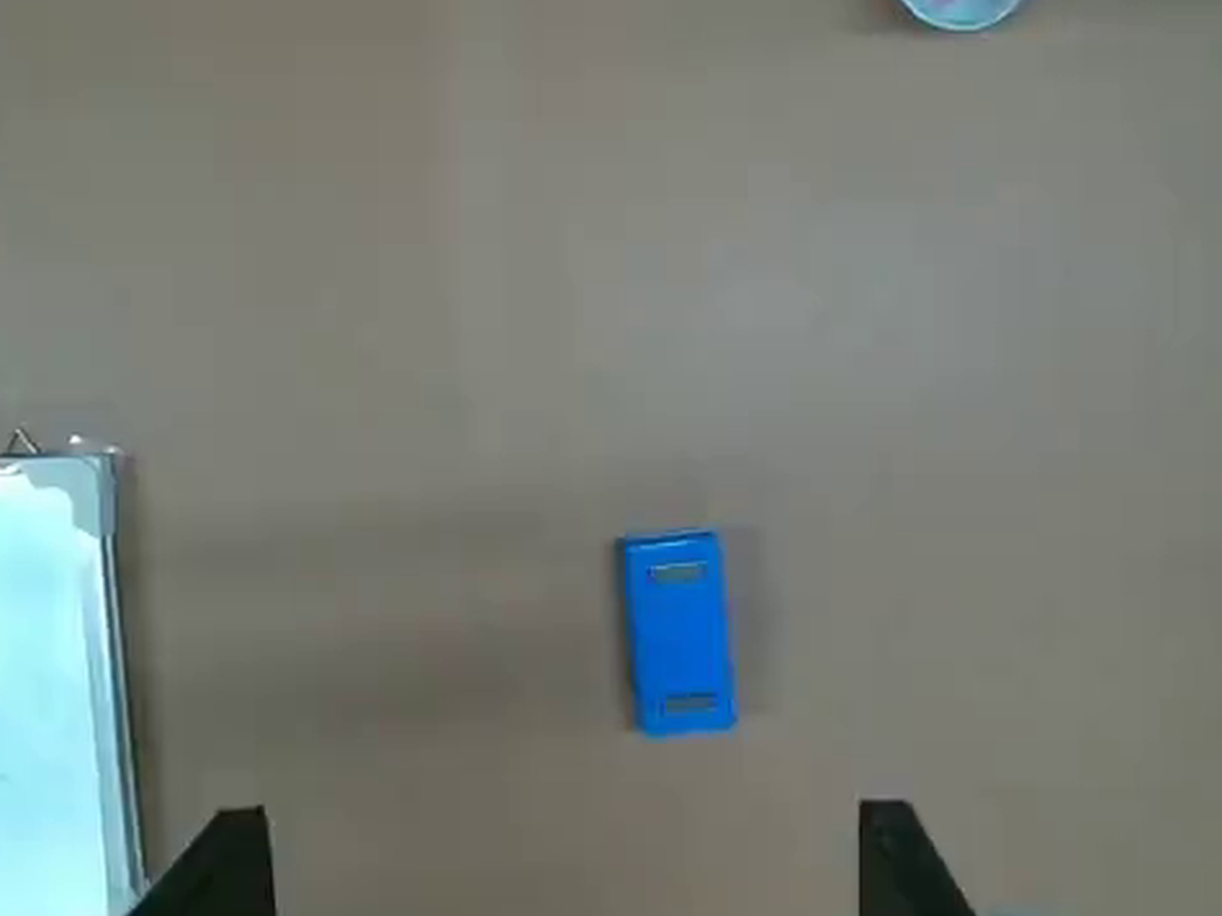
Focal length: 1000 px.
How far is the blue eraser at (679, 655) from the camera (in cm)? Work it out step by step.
Real size ≈ 10.9 cm
Endpoints: (668, 533), (686, 732)
Size in pixels = √((686 - 668)² + (732 - 533)²) = 200 px
Depth = focal length × real size / size in pixels = 1000 × 10.9 / 200 = 54.5 cm
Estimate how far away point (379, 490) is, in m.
0.567
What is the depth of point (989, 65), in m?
0.551
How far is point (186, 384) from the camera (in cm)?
56.4
